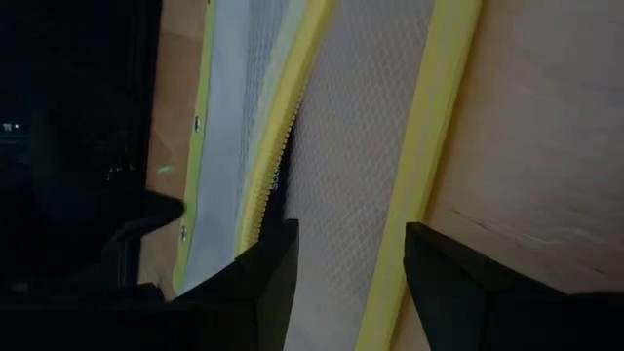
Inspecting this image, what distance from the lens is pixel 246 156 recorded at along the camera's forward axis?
8.69 inches

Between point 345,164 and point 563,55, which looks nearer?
point 563,55

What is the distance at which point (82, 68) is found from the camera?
1.320 feet

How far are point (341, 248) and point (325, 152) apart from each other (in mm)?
49

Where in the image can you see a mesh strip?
(351,175)

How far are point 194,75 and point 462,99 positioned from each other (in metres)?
0.260

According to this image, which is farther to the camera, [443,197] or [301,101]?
[301,101]

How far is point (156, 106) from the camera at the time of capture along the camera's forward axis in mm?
411

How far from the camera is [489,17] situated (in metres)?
0.101

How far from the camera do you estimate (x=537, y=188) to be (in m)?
0.091

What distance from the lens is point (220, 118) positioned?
0.826 ft

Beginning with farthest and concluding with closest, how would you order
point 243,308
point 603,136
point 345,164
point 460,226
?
point 345,164 > point 460,226 > point 603,136 > point 243,308

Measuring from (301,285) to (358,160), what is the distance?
0.082 meters

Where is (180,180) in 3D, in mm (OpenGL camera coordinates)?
(-139, -2, -326)

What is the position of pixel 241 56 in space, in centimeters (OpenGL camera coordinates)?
(-5.2, 8.7, -22.3)

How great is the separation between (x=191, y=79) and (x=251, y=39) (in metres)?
0.120

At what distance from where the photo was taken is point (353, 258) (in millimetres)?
149

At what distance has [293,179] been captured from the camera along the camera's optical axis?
187 mm
